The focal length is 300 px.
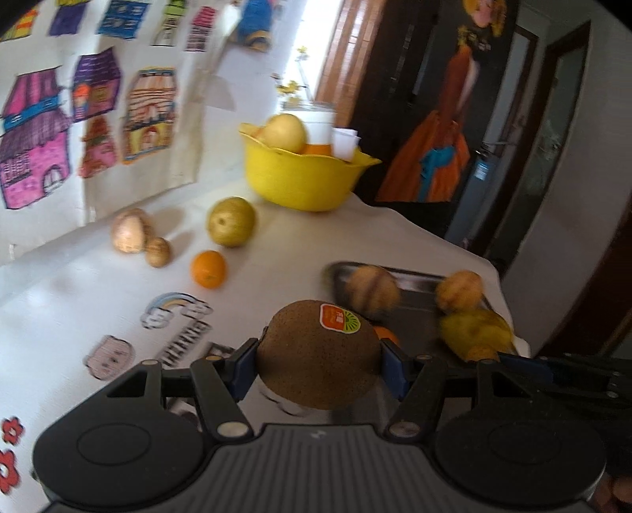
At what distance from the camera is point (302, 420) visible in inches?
6.72

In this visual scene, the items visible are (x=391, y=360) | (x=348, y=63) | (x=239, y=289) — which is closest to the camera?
(x=391, y=360)

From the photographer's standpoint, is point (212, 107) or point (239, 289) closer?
point (239, 289)

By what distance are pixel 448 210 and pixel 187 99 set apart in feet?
4.184

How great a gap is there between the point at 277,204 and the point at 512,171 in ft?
7.200

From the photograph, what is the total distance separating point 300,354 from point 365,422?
0.095m

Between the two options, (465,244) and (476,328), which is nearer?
(476,328)

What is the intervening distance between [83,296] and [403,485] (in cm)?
26.0

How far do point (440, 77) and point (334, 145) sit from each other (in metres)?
0.581

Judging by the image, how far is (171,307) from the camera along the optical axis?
0.711 ft

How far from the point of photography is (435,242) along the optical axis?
1.589 ft

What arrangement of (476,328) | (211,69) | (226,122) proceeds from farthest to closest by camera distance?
1. (226,122)
2. (211,69)
3. (476,328)

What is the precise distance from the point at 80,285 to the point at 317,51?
514 millimetres

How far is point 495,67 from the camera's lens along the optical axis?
83.2cm

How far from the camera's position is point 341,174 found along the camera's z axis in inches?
14.74

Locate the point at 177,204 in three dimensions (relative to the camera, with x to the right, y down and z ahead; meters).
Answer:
(-0.188, -0.093, 0.354)

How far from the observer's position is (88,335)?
0.541 feet

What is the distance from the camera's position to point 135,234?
23.9 centimetres

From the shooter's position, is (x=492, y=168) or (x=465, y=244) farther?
(x=465, y=244)

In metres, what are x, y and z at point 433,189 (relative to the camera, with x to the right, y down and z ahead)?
(0.450, -0.332, 1.048)

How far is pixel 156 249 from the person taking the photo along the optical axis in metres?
0.240

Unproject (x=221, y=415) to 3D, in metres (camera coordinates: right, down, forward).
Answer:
(-0.024, 0.036, 0.065)

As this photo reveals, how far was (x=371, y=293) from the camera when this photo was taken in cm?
25.1
